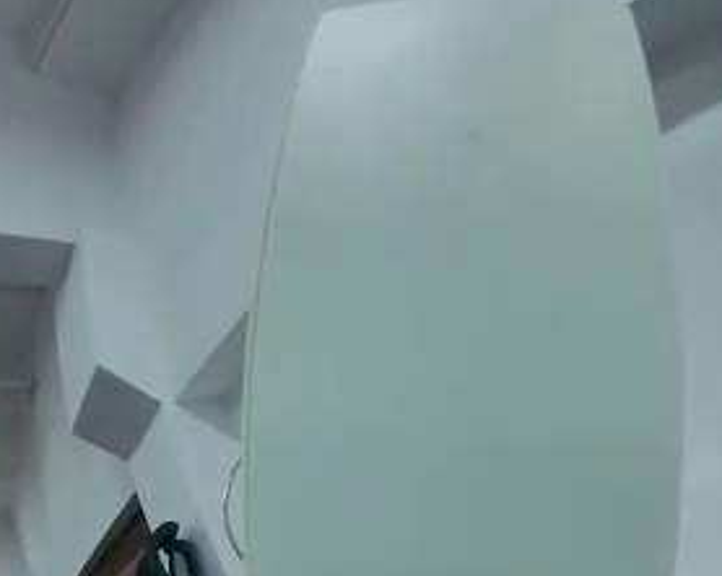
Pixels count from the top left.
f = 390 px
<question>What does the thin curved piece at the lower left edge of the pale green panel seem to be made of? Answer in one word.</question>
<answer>Metal</answer>
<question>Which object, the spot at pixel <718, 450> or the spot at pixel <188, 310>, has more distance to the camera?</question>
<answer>The spot at pixel <188, 310></answer>
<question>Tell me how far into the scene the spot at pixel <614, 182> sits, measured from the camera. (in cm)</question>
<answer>7.0 cm</answer>
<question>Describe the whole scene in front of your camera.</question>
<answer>A big, smooth, pale green panel fills the middle and right of the view, with a thin curved handle-like piece at its lower left edge. Behind it are white walls with angular openings or recesses, including a grey diamond shape on the left. At the bottom left there is a dark, curved object next to something brown.</answer>
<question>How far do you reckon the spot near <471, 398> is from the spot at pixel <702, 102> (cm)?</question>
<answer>84.7 cm</answer>
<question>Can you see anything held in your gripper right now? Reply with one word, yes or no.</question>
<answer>No</answer>
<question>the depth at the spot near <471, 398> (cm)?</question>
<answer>6.2 cm</answer>
